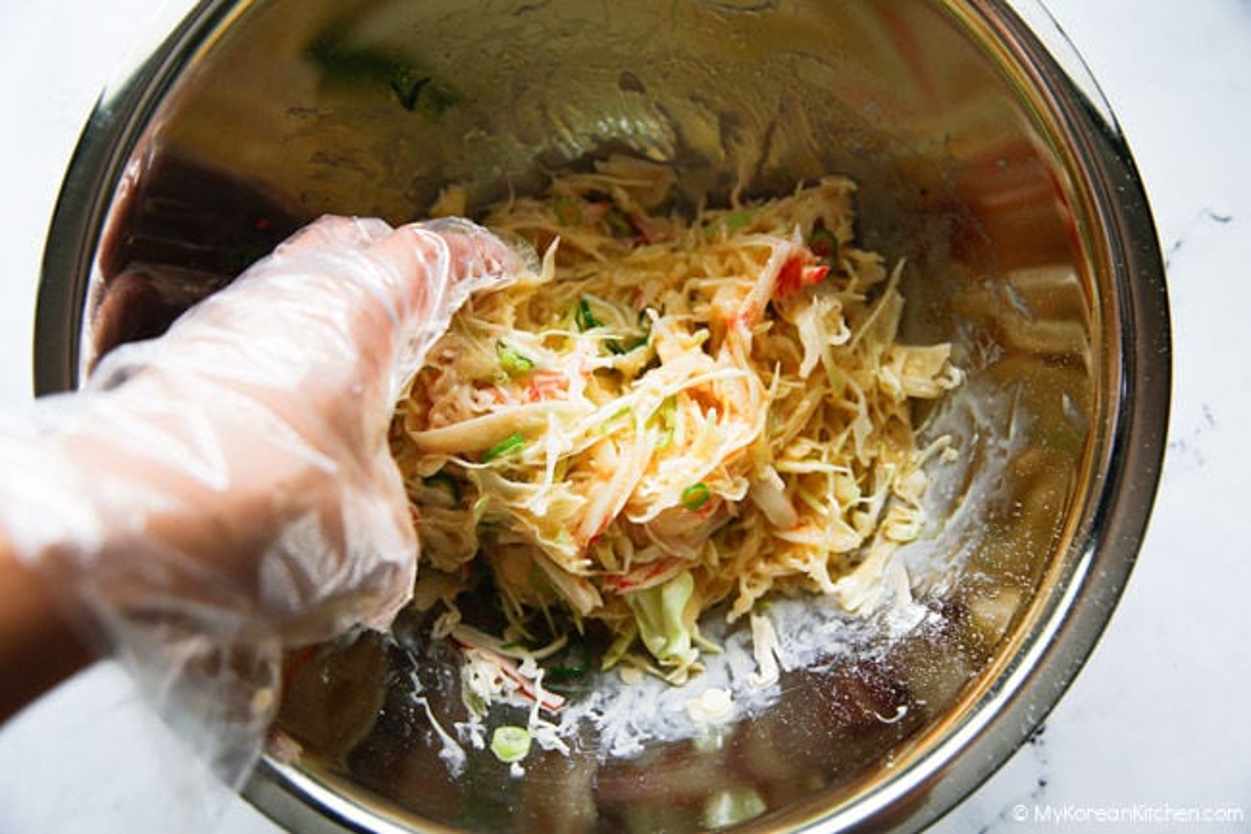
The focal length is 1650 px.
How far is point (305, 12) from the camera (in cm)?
39.1
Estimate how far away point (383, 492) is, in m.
0.350
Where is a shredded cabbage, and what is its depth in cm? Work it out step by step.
Location: (670, 417)
Edges: (416, 513), (947, 347)
Size in pixels = √((947 - 416)² + (513 - 347)²) = 556 px
Real size ≈ 14.5 cm
Depth = focal length × real size / size in pixels = 1650 × 14.5 / 556 = 43.0 cm
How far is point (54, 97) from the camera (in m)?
0.468
